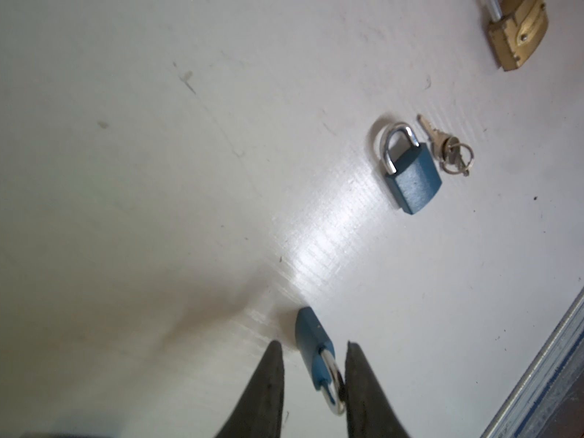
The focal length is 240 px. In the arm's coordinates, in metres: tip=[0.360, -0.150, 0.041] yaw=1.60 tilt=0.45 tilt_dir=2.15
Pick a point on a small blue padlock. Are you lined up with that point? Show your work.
Small blue padlock: pixel (309, 333)
Spot straight below the gripper: (289, 314)
Offset right in the picture ≈ 0.006 m
Offset up in the picture ≈ -0.002 m
Picture right, in the arm's axes = (cos(yaw), sin(yaw)) = (cos(1.60), sin(1.60)) = (-0.029, 1.000)
Picture up, in the arm's axes = (-sin(yaw), cos(yaw)) = (-1.000, -0.029)
Move = offset right × picture right + offset up × picture up = 0.006 × (-0.029, 1.000) + (-0.002) × (-1.000, -0.029) = (0.002, 0.006) m
New position = tip + move = (0.360, -0.150) + (0.002, 0.006) = (0.362, -0.144) m
Length of the move = √(0.002² + 0.006²) = 0.006 m
Lined up (within 0.02 m)? 0.006 < 0.02, so yes
